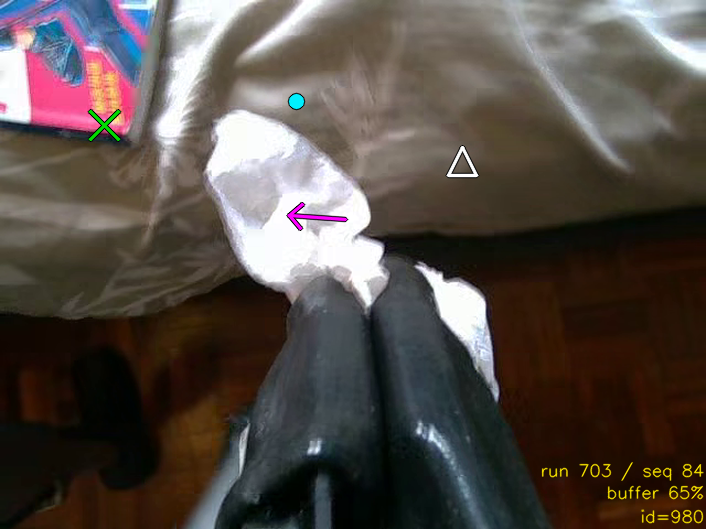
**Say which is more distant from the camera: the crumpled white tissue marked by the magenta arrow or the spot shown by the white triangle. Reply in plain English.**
As for the crumpled white tissue marked by the magenta arrow and the spot shown by the white triangle, the farther away is the spot shown by the white triangle.

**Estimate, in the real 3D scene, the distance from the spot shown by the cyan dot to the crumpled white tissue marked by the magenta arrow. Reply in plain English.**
The real-world distance between the spot shown by the cyan dot and the crumpled white tissue marked by the magenta arrow is approximately 13.9cm.

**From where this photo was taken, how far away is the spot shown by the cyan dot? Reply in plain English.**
From the lens, the spot shown by the cyan dot is about 22.4cm away.

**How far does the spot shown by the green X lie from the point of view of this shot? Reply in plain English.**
From the lens, the spot shown by the green X is about 20.9cm away.

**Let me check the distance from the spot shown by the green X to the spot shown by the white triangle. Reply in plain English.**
The spot shown by the green X and the spot shown by the white triangle are 19.4cm apart.

